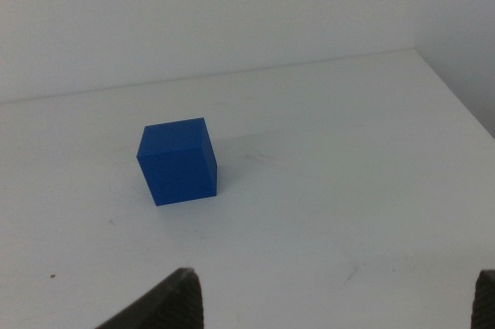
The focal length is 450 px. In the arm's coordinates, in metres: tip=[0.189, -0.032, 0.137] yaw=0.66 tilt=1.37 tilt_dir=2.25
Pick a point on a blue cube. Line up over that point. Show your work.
Blue cube: pixel (177, 160)
Spot straight below the gripper: below the picture
Error right in the picture ≈ -0.122 m
Error up in the picture ≈ 0.230 m
Picture right, in the arm's axes = (cos(yaw), sin(yaw)) = (cos(0.66), sin(0.66)) = (0.790, 0.613)
Picture up, in the arm's axes = (-sin(yaw), cos(yaw)) = (-0.613, 0.790)
Move = error right × picture right + error up × picture up = -0.122 × (0.790, 0.613) + 0.230 × (-0.613, 0.790) = (-0.237, 0.107) m
New position = tip + move = (0.189, -0.032) + (-0.237, 0.107) = (-0.048, 0.075) m
Length of the move = √((-0.237)² + 0.107²) = 0.260 m
Lined up already (within 0.02 m)? 0.260 ≥ 0.02, so no
